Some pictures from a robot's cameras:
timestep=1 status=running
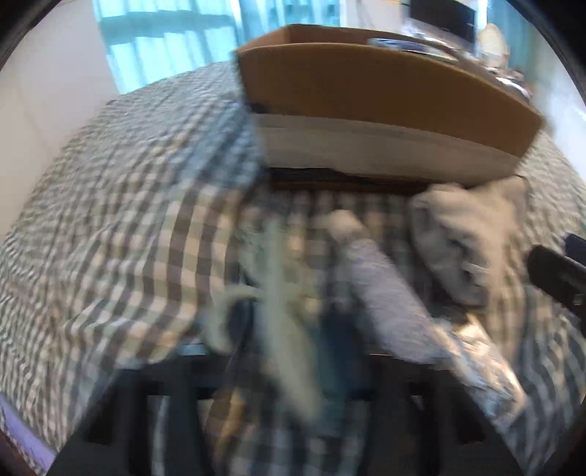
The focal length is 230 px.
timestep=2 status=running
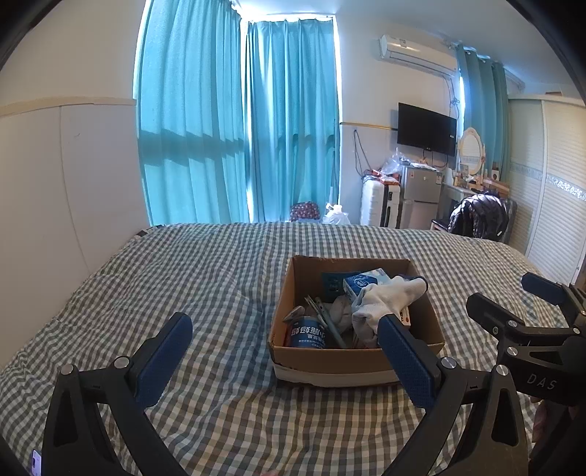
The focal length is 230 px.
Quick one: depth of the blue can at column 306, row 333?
About 29.7 cm.
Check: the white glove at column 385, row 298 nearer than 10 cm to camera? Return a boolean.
False
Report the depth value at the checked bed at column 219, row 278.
Approximately 48.3 cm.
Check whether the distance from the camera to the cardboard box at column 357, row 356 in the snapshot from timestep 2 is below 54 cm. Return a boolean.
True
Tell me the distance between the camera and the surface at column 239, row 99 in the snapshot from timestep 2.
Depth: 167.0 cm.
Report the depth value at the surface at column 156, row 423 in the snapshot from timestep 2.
The depth is 19.4 cm.
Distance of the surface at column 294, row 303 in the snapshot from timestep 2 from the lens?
It's about 41.0 cm away.
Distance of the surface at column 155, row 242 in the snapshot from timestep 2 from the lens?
I'd estimate 61.6 cm.
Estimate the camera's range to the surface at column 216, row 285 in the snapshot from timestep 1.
It's roughly 11.5 cm from the lens.
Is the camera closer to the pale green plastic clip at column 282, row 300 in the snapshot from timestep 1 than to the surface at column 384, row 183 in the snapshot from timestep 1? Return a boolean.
True
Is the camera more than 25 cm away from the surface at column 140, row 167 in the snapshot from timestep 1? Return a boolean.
False
